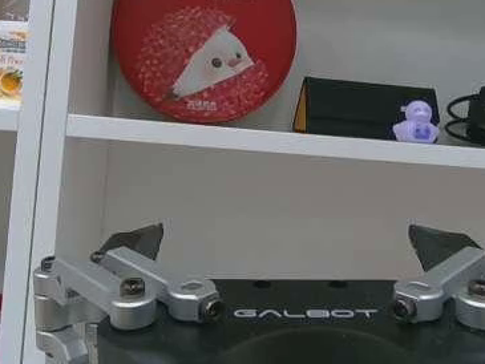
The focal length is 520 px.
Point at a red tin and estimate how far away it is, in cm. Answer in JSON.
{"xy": [202, 32], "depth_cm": 60.8}
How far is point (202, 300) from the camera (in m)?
0.12
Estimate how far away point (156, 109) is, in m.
0.60
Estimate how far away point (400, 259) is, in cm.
71.7
